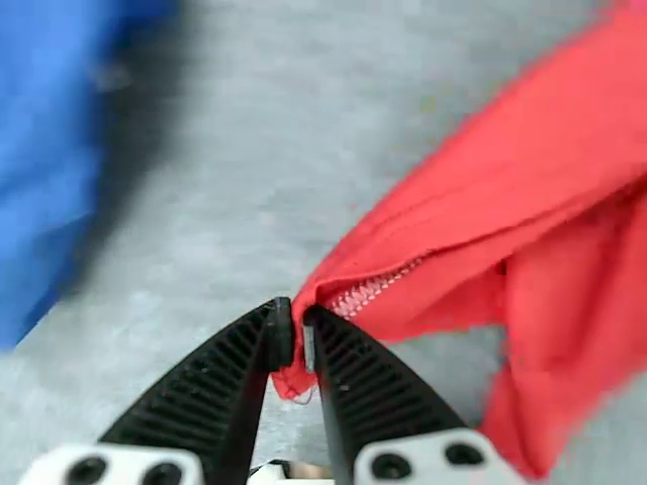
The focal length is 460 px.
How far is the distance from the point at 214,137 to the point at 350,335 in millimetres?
130

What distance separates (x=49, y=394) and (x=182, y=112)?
0.17 meters

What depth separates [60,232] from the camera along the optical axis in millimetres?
175

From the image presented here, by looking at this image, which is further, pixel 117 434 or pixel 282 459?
pixel 282 459

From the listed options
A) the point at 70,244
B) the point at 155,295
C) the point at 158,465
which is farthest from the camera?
the point at 155,295

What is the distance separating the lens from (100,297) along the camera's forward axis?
0.23 metres

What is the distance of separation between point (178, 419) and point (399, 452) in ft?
0.14

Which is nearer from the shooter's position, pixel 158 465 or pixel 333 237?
pixel 158 465

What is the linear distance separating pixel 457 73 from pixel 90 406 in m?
0.25

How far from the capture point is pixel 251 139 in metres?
0.21

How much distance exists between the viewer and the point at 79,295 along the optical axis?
0.763 feet

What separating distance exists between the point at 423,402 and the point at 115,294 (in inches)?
7.36

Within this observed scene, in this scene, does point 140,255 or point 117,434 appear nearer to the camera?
point 117,434

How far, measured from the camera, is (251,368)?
103mm

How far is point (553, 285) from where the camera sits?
8.11 inches

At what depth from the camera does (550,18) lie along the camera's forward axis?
19.4cm

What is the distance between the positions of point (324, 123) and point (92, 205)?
10.2 centimetres

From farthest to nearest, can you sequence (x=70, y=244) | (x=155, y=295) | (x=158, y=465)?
(x=155, y=295) > (x=70, y=244) > (x=158, y=465)

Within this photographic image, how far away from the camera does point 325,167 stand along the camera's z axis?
0.697 ft

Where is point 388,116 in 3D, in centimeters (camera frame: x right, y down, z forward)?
(3.4, -5.4, 20.6)

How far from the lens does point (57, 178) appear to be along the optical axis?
0.541 feet

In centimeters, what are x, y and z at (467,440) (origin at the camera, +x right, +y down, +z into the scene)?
(2.5, 3.3, 7.5)

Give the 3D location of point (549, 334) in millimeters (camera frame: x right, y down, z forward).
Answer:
(109, 45, 213)
